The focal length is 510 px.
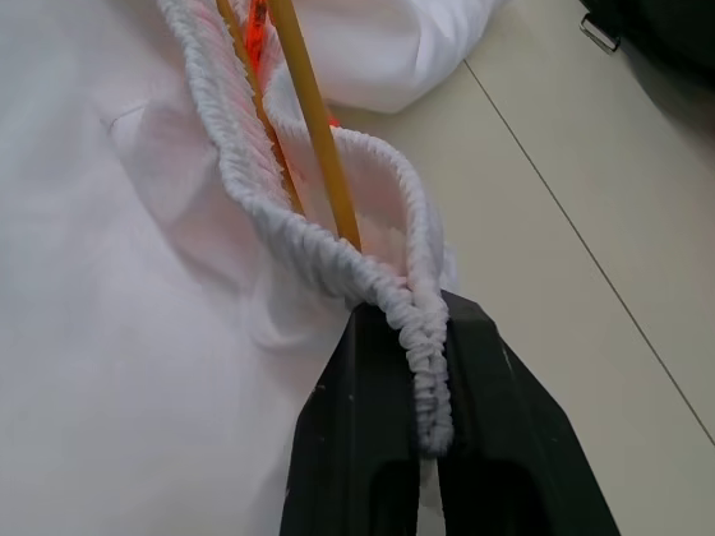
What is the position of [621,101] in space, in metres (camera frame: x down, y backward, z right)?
(-0.130, -0.386, 0.205)

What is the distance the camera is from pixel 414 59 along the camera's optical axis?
0.743 feet

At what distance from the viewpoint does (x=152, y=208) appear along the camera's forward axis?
7.29 inches

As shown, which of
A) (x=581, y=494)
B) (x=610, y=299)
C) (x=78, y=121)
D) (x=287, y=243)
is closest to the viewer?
(x=581, y=494)

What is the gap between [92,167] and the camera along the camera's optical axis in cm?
19.9

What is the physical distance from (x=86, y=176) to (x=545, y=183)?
26.0 cm

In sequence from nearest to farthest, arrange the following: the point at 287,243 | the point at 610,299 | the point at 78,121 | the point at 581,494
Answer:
the point at 581,494 → the point at 287,243 → the point at 78,121 → the point at 610,299

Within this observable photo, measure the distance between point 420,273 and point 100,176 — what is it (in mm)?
172

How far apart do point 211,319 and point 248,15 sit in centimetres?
10.3

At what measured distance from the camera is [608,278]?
319 millimetres

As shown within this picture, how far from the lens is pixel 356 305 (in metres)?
0.07

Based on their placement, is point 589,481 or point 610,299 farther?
point 610,299

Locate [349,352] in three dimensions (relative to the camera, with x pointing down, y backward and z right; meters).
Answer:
(0.011, -0.065, -0.001)

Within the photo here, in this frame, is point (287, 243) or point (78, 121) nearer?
point (287, 243)

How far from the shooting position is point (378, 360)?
6.4cm

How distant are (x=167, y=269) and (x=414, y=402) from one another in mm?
141

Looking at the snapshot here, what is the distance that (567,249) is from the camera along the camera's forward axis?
311 mm

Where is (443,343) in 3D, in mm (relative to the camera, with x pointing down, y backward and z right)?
(10, -68, 12)

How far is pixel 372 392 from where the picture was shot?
0.06 m

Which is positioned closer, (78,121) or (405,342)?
(405,342)

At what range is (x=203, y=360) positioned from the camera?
17.4 centimetres

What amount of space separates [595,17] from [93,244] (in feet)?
1.34

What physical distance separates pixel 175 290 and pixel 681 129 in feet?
1.39
